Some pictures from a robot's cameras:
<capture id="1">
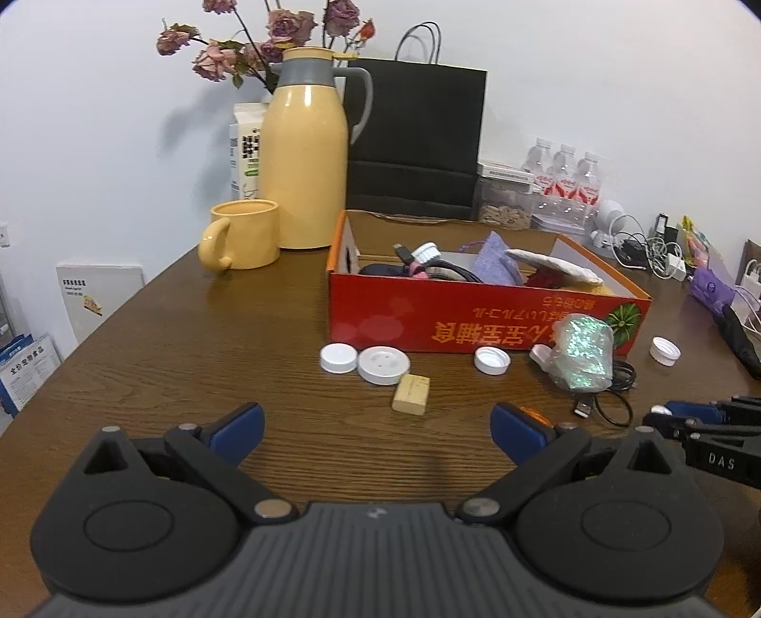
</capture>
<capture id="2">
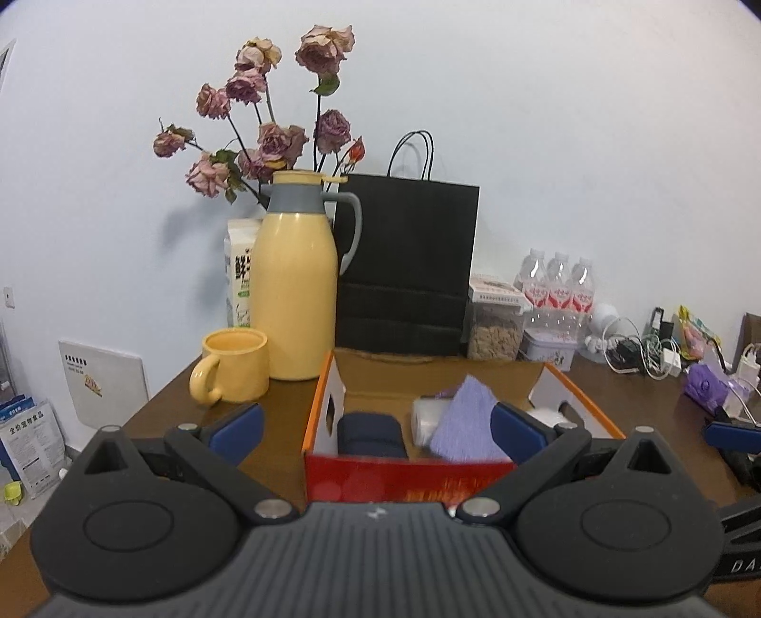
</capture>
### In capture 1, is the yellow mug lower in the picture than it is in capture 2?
no

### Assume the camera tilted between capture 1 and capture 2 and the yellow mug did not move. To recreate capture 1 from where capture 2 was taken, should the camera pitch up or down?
down

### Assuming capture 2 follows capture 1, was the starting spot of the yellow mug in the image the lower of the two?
no

